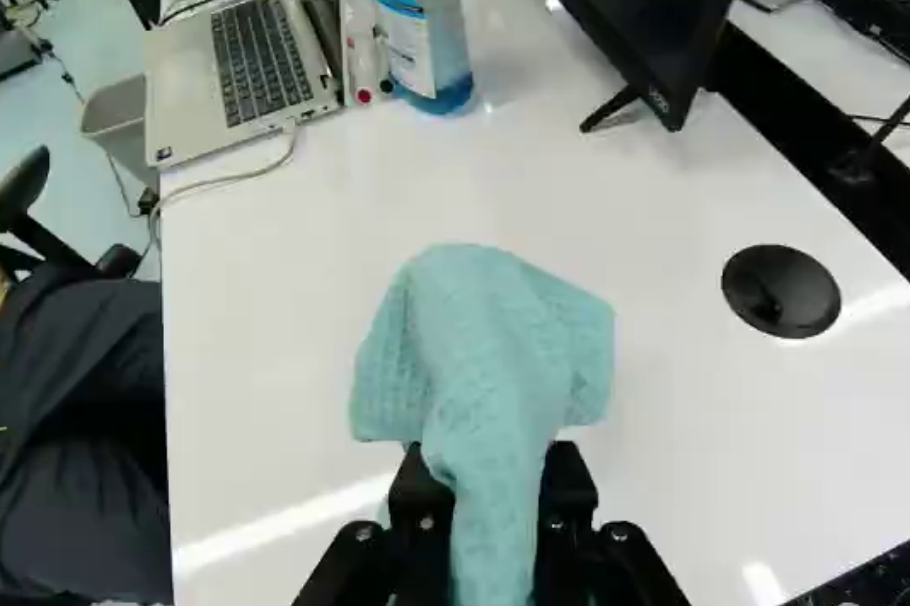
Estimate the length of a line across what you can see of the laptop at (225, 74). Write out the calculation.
True size: about 22.9 cm
Edge pixels: (146, 102), (322, 42)
Apparent size = sqrt((322 - 146)^2 + (102 - 42)^2) = 186 px
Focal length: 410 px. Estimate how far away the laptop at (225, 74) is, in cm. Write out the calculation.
Depth = focal length * true size / apparent size = 410 * 22.9 / 186 = 50.5 cm
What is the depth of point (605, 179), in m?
0.393
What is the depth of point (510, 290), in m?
0.148
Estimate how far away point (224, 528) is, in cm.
28.6
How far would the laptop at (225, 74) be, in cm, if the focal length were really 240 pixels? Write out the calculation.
Depth = focal length * true size / apparent size = 240 * 22.9 / 186 = 29.5 cm
